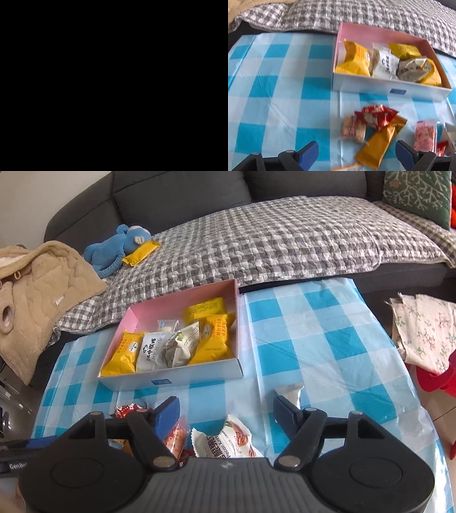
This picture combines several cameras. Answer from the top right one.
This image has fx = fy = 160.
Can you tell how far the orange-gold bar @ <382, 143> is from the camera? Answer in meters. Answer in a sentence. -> It's about 0.236m away.
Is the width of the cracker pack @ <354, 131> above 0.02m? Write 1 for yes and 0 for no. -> 1
